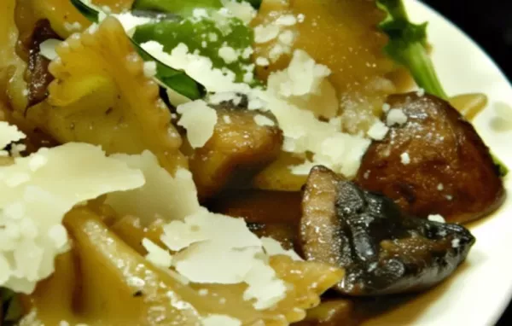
- the portobello mushroom slice at [375, 238] span across: 2cm.
- range to the shredded cheese flake at [197, 122]: 23cm.
- distance from camera to the bow tie pasta piece at [107, 98]: 23cm.
